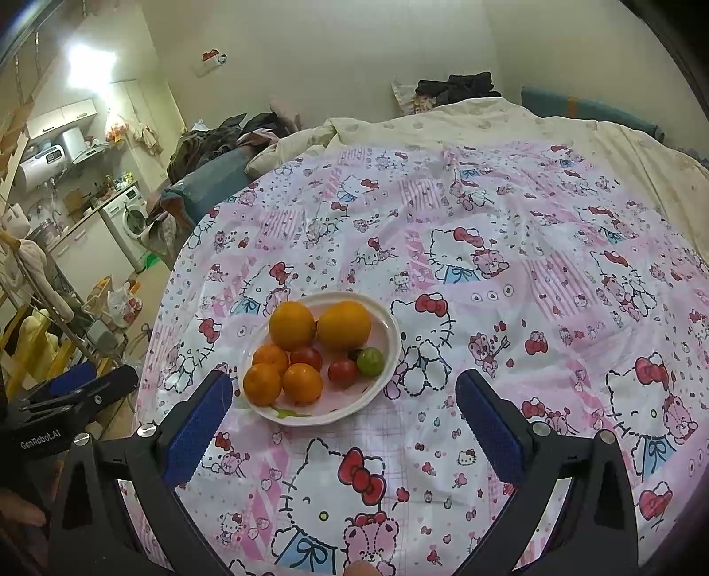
Query: How far does the camera sit from point <341, 452>?
Result: 22.9 cm
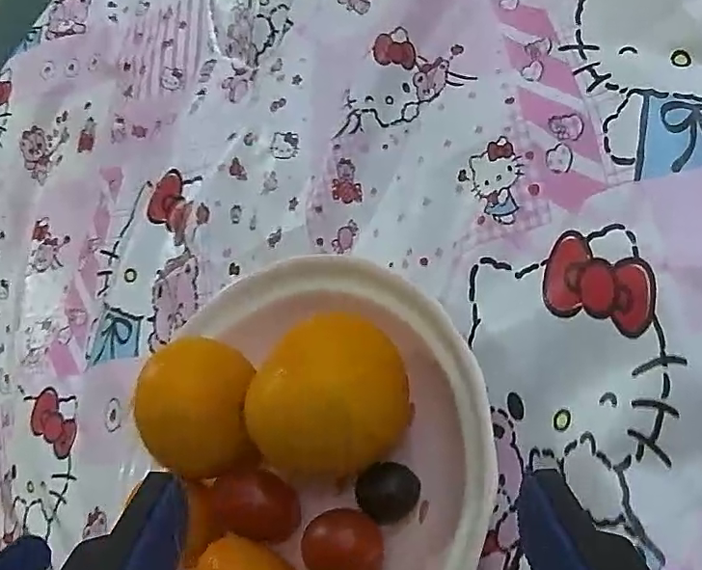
Query: How far does the camera sit from point <205, 120>?
Result: 38.4 cm
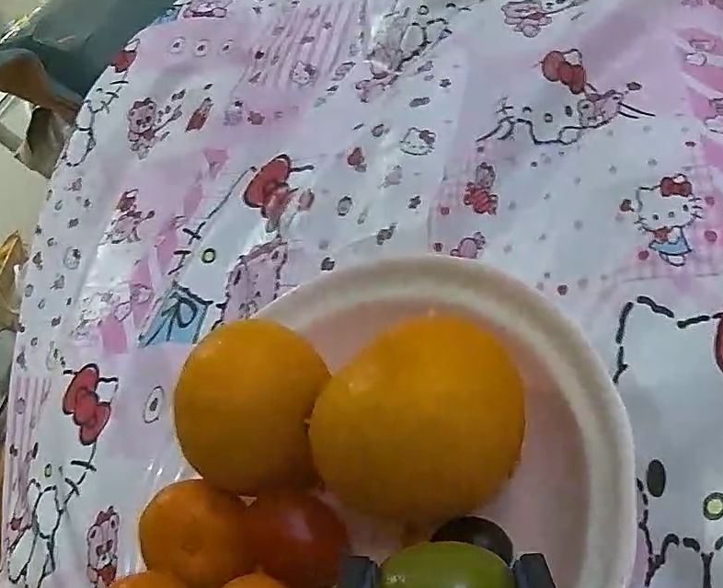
Query: How far does the camera sit from point <694, 226>?
Result: 16.4 cm
